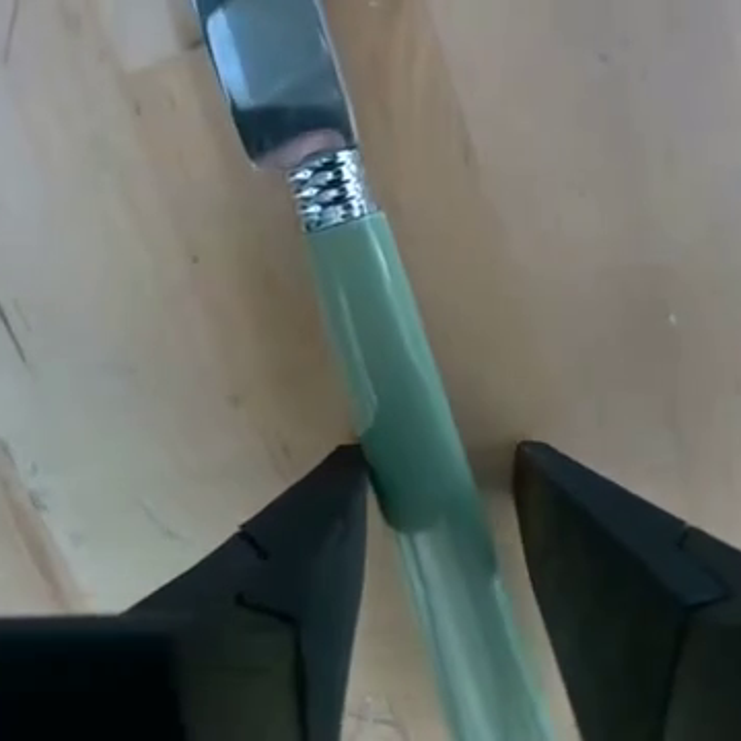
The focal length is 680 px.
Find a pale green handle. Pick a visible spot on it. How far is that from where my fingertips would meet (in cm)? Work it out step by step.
Where the fingertips would meet: at (458, 481), depth ≈ 10.9 cm
Pale green handle: at (427, 492), depth ≈ 9.4 cm
Forward = object depth - fingertip depth = 9.4 - 10.9 = -1.5 cm
Right of the fingertips ≈ -0.6 cm
Down from the fingertips ≈ -0.1 cm
Distance = √(forward² + right² + down²) = √((-1.5)² + (-0.6)² + (-0.1)²) = 1.6 cm
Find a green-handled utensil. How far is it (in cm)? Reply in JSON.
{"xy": [266, 33], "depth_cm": 8.5}
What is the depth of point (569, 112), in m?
0.090
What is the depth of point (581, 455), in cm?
10.4
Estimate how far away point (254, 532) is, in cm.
7.5
